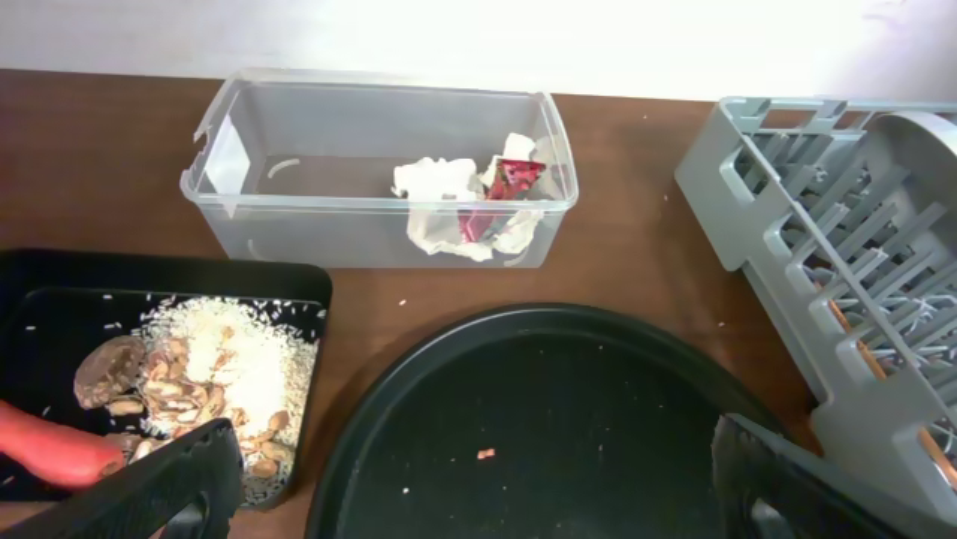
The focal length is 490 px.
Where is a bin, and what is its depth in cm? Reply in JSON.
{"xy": [299, 150], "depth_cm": 52.2}
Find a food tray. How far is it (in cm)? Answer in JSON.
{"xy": [60, 300], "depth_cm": 39.9}
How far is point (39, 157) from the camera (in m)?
0.502
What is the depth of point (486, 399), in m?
0.381
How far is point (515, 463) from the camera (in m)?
0.352
